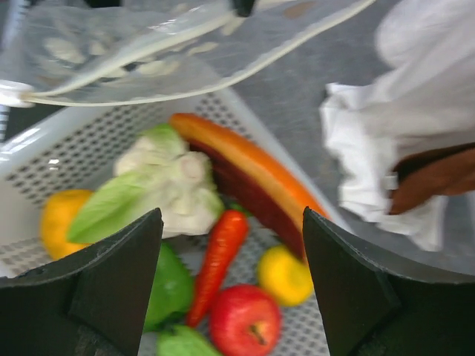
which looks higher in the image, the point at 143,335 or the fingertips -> the fingertips
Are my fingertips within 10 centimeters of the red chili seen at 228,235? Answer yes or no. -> no
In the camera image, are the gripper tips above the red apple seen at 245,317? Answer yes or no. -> yes
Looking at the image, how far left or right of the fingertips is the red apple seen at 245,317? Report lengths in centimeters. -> 1.1 right
